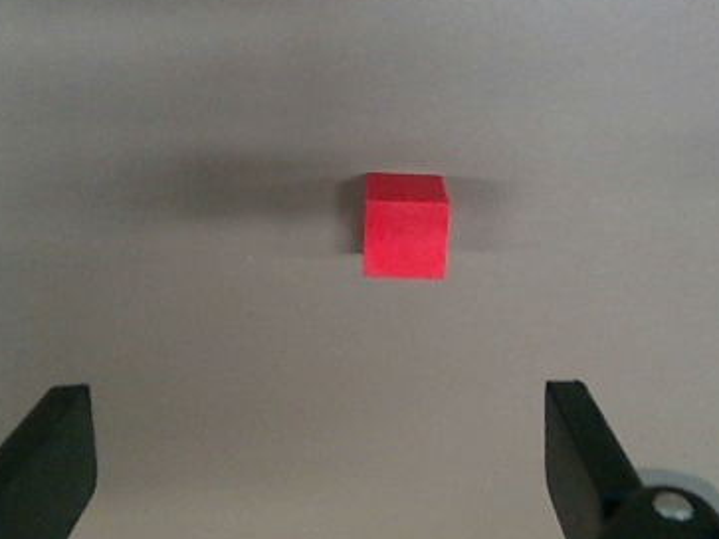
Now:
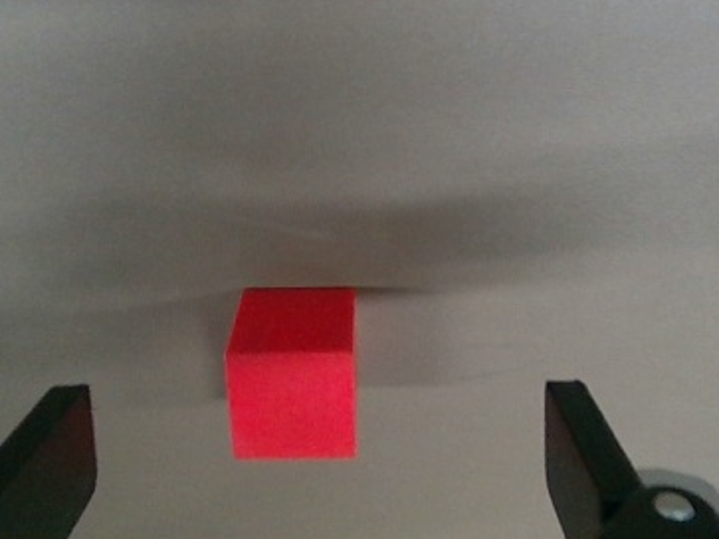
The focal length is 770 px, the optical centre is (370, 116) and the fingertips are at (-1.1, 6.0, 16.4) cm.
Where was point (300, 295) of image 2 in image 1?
[409, 176]
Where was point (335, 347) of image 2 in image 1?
[439, 201]
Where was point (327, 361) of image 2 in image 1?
[433, 209]
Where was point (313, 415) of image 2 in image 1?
[420, 247]
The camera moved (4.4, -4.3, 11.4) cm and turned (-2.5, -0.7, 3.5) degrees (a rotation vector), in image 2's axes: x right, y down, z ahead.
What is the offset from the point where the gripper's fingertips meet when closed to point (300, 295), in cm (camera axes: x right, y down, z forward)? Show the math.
Match in image 1: (409, 176)
Lens distortion: small
Corrected for the turn = (409, 176) rotated by (2.5, 0.7, -3.5) degrees = (421, 140)
Shift in y = 140 - 295 = -155 px
Pixels from centre = 140 - 116 = 24 px
Depth = (focal length * move down - pixels from centre * move ahead) / shift = (770 * (-4.3) - 24 * 11.4) / (-155) = (-3311 - 273.6) / (-155) = -3584.6 / (-155) = 23.1 cm
Right of the camera = (x - centre x) * depth / focal length = (300 - 370) * 23.1 / 770 = -2.1 cm
Down from the camera = (y - centre y) * depth / focal length = (295 - 116) * 23.1 / 770 = 5.4 cm
From the fingertips = (right, down, depth) - fingertips = (-2.1, 5.4, 23.1) - (-1.1, 6.0, 16.4) = (-1.0, -0.6, 6.7) cm
If I closed now, would that point be between the fingertips? no
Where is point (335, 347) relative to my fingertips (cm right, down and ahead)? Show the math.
Match in image 1: (439, 201)
Lens distortion: small
Corrected for the turn = (439, 201) rotated by (2.5, 0.7, -3.5) degrees = (452, 163)
Shift in y = 163 - 347 = -184 px
Pixels from centre = 163 - 116 = 47 px
Depth = (focal length * move down - pixels from centre * move ahead) / shift = (770 * (-4.3) - 47 * 11.4) / (-184) = (-3311 - 535.8) / (-184) = -3846.8 / (-184) = 20.9 cm
Right of the camera = (x - centre x) * depth / focal length = (335 - 370) * 20.9 / 770 = -0.9 cm
Down from the camera = (y - centre y) * depth / focal length = (347 - 116) * 20.9 / 770 = 6.3 cm
From the fingertips = (right, down, depth) - fingertips = (-0.9, 6.3, 20.9) - (-1.1, 6.0, 16.4) = (0.2, 0.3, 4.5) cm
If I closed now, would that point be between the fingertips? no
